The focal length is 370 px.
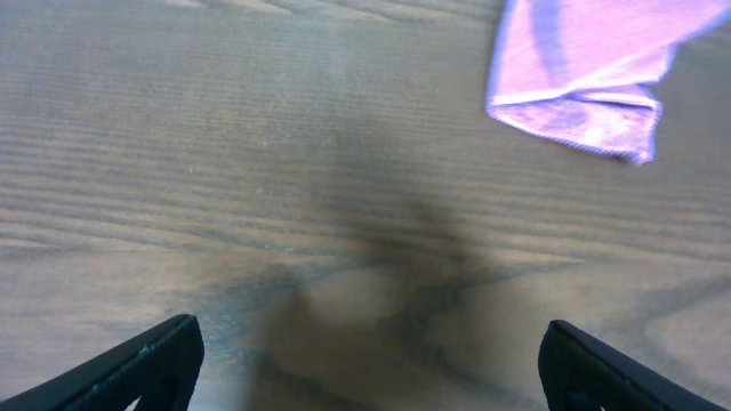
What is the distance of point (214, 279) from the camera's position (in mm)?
174

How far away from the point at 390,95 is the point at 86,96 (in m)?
0.180

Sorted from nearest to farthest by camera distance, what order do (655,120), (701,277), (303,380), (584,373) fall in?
(584,373) → (303,380) → (701,277) → (655,120)

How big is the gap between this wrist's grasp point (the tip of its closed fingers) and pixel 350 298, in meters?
0.082

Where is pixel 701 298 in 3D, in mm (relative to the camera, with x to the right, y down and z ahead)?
(174, 49, 192)

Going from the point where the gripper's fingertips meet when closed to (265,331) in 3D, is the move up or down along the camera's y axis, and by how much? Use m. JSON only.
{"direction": "down", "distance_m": 0.023}

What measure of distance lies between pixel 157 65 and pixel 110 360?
0.709 ft

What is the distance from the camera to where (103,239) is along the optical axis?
0.583 feet

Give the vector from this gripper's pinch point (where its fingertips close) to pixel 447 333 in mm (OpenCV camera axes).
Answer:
(37, 26, 78)

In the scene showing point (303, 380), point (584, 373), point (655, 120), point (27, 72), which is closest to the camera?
point (584, 373)

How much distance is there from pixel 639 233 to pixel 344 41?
21.7 centimetres

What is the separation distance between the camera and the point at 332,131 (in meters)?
0.219

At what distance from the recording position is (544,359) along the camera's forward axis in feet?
0.307

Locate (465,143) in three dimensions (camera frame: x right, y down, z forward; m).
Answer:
(0.058, -0.038, 0.224)

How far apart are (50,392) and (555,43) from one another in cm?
31.8

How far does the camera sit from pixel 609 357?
7.1 centimetres

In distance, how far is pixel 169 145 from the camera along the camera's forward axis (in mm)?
204

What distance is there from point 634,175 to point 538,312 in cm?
11.5

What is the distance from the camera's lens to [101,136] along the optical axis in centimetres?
20.3

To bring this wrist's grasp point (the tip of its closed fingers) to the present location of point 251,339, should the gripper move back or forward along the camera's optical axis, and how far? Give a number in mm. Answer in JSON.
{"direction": "forward", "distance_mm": 69}

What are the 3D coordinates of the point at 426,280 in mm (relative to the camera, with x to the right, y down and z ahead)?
(28, 37, 184)

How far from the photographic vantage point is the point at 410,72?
0.807ft

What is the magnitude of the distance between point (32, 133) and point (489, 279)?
25.6cm

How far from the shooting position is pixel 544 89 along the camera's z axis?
0.805ft

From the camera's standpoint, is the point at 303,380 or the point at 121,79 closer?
the point at 303,380

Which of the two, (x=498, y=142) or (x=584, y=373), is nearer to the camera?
(x=584, y=373)

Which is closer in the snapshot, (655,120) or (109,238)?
(109,238)
